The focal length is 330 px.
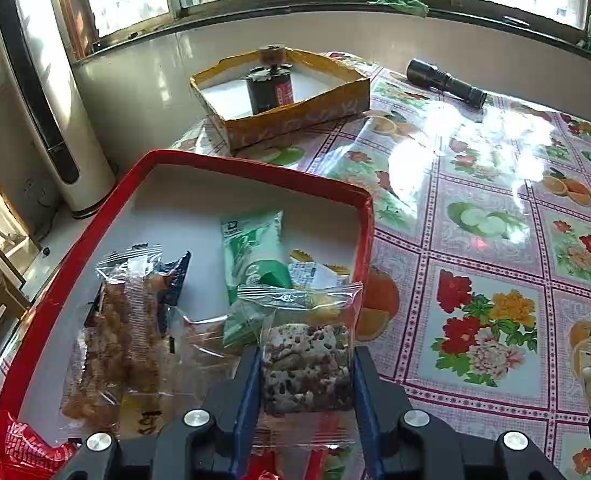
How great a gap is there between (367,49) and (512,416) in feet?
4.132

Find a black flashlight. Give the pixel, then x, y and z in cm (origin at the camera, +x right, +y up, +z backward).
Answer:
[447,81], at (26.4, 28.8, -50.4)

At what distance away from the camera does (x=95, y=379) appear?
0.156m

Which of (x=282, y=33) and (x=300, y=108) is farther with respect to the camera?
(x=282, y=33)

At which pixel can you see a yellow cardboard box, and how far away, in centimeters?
[289,114], 34.4 centimeters

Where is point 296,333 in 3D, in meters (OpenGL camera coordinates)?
(0.000, -0.035, -0.121)

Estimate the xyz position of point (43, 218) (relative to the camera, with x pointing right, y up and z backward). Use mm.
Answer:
(-1599, 178, -1682)

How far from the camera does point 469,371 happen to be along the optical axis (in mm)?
193

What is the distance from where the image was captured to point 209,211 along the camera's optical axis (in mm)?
260

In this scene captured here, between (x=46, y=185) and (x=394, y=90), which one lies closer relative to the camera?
(x=394, y=90)

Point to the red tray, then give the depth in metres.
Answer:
[257,173], 0.267 metres

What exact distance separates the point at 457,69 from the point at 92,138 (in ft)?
6.034

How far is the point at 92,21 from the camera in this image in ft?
4.460

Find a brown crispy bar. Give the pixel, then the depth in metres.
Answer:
[121,336], 0.163 metres

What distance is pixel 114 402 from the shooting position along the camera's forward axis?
0.486 ft

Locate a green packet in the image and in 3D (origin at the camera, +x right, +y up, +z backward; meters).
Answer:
(254, 254), at (-0.024, -0.009, -0.193)

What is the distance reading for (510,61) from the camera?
36.08 inches

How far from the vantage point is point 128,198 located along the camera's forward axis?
0.260 metres

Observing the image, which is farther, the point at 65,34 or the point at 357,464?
the point at 65,34

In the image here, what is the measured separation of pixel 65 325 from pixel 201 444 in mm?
190

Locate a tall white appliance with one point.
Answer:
(34, 76)

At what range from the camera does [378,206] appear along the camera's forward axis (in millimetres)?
296

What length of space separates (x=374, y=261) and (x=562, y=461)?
21.3cm
